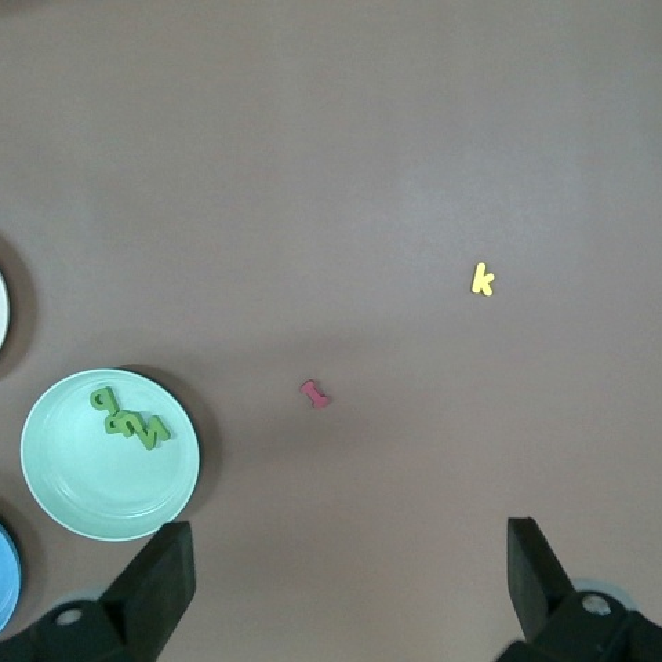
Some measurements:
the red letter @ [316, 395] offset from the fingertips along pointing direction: 43.7 centimetres
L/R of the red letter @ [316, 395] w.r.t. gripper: left
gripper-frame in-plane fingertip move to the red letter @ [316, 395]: 6.4 centimetres left; 6.1 centimetres down
